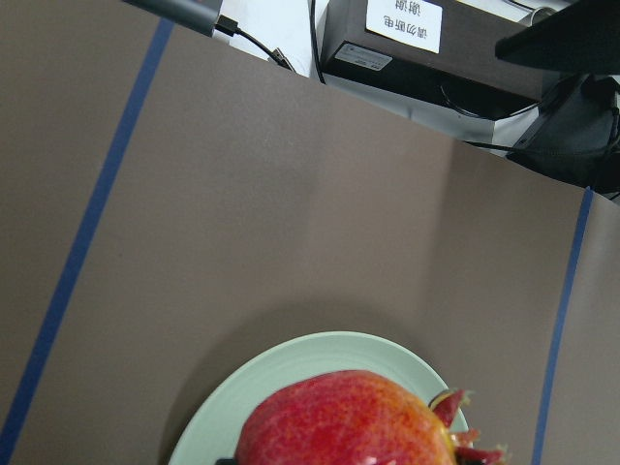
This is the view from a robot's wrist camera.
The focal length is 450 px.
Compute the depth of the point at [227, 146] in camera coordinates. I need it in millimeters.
About 336 mm from the camera.
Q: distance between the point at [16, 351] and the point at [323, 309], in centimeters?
Somewhere around 20.7 cm.
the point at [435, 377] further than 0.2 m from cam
yep
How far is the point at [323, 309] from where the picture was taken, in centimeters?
Roughly 34.9 cm.
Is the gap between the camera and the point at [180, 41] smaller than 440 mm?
yep
